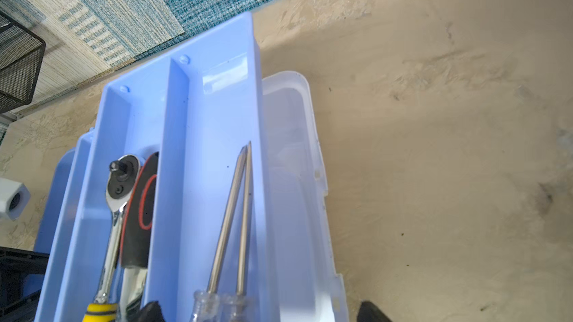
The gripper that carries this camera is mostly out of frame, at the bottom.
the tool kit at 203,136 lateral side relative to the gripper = left
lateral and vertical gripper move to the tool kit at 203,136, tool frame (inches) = 1 left; 2 up
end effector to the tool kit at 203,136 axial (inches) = 3
